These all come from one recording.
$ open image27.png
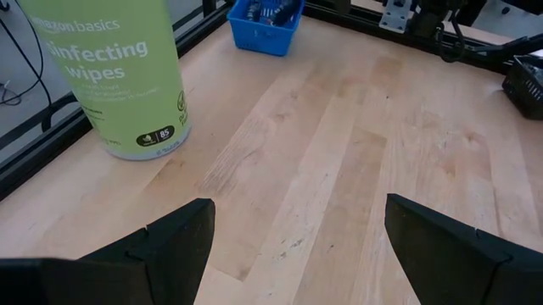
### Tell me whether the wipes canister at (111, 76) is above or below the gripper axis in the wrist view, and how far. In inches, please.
Up 1.6 in

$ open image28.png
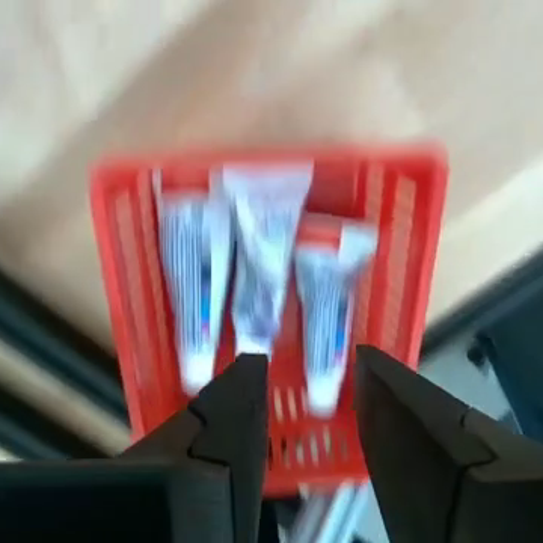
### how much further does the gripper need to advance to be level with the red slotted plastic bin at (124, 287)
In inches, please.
About 2.9 in

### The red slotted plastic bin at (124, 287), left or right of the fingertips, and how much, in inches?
Left 2.5 in

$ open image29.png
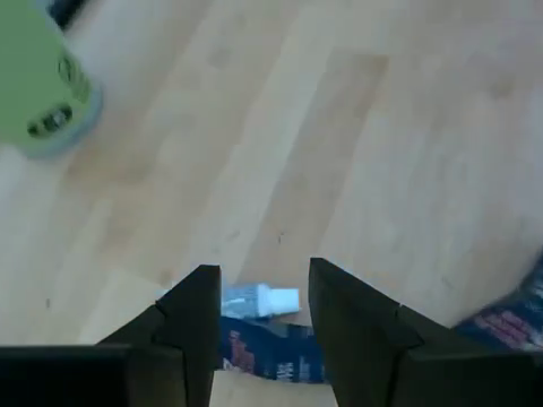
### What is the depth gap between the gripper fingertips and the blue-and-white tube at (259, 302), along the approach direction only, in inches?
About 4.3 in

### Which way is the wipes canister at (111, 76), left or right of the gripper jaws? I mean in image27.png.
Left

